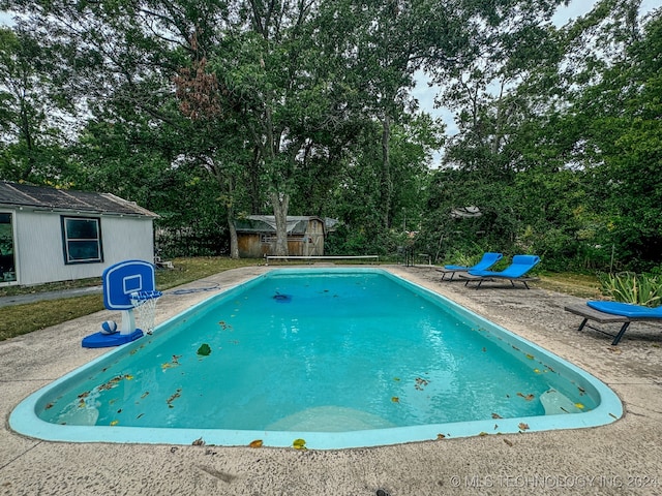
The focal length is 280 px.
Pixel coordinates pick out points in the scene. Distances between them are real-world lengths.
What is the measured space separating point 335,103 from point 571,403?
541 inches

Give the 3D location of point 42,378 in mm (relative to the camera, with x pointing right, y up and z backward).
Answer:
(-2803, -1273, -2770)

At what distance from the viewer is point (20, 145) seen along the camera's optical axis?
1554 cm

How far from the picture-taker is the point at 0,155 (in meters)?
15.4

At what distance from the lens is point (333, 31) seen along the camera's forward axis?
42.0 feet

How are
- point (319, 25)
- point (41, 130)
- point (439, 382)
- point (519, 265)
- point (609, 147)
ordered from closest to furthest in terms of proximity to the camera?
point (439, 382) < point (519, 265) < point (609, 147) < point (319, 25) < point (41, 130)

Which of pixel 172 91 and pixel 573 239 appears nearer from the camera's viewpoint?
pixel 573 239

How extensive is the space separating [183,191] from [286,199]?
246 inches

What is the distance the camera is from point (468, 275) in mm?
8859

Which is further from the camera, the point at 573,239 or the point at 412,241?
the point at 412,241

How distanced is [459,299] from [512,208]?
7817 mm

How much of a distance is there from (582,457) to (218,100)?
1449 centimetres

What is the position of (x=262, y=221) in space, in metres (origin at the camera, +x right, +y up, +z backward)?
(-4.35, 1.67, -18.00)

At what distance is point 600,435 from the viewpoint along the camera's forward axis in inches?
75.9

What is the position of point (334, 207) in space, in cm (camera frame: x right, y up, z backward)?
(28, 320, -2231)

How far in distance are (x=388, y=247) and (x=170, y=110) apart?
1276cm

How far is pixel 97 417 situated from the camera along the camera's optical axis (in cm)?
266

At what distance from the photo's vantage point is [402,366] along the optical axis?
4039mm

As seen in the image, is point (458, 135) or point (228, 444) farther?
point (458, 135)

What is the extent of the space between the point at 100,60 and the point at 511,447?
60.4ft

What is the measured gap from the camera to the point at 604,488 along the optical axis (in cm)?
150

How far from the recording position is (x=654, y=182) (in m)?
7.26

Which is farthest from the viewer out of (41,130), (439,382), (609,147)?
(41,130)
